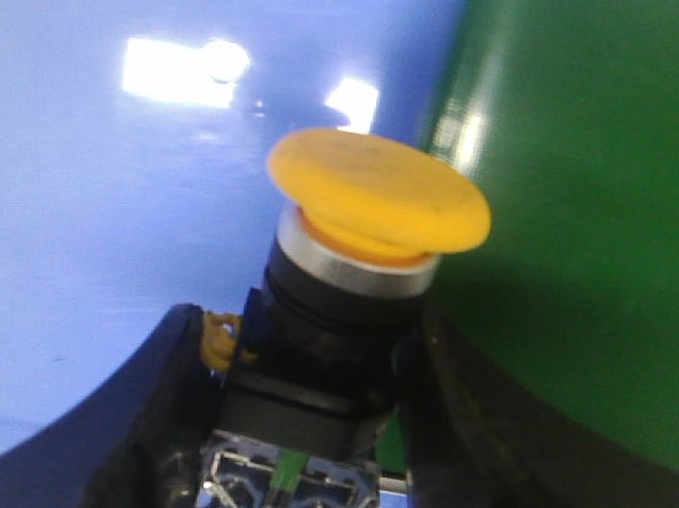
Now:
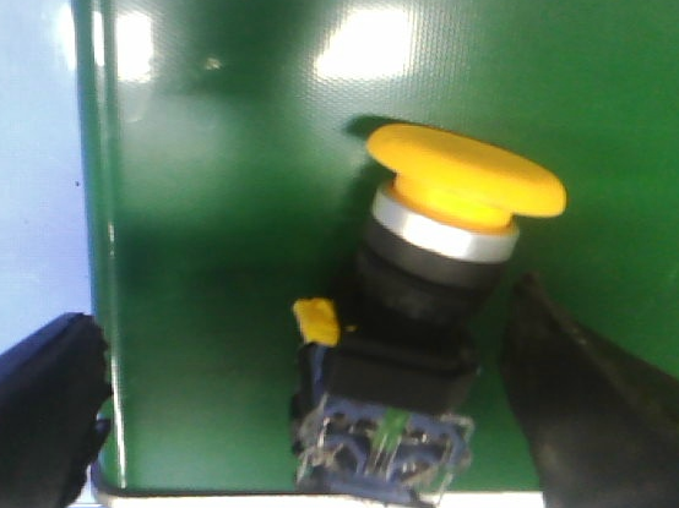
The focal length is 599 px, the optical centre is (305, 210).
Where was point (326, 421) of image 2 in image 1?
moved
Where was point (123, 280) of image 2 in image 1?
hidden
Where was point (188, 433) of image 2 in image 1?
hidden
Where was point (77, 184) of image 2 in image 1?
hidden
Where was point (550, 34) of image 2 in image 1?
out of view
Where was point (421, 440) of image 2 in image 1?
moved
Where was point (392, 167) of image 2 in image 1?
moved
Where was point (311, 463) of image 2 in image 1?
moved
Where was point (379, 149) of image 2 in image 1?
moved
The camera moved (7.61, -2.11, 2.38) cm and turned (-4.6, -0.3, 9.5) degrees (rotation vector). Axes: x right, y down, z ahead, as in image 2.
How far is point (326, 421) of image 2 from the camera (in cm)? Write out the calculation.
Same point in image 1: it moved, so can't triangulate
Depth by eye ≈ 12.1 cm
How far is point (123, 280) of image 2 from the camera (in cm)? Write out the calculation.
Same point in image 1: hidden, so can't triangulate
Depth by eye ≈ 14.3 cm
